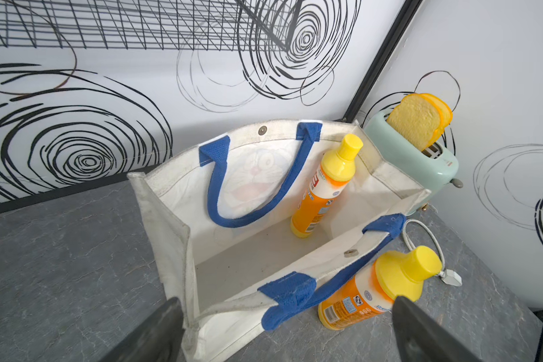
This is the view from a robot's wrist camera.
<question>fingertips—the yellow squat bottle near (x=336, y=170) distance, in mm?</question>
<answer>247mm</answer>
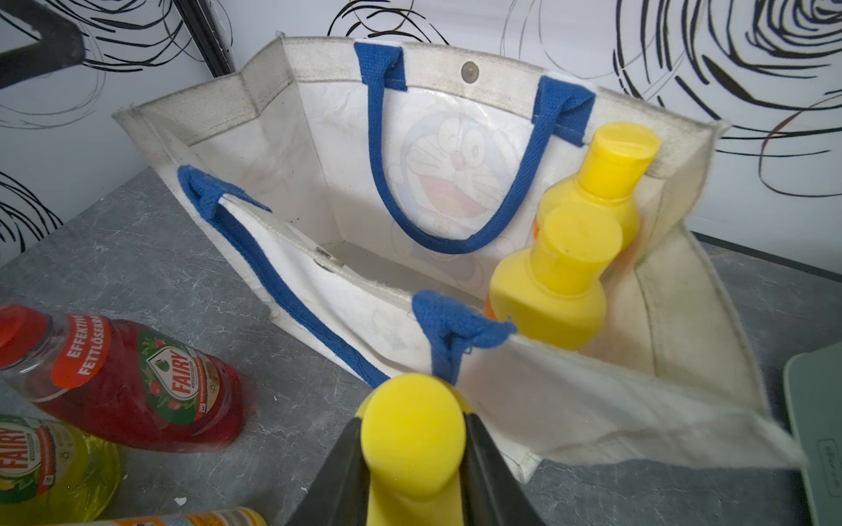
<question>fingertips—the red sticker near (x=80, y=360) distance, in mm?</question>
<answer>213mm</answer>
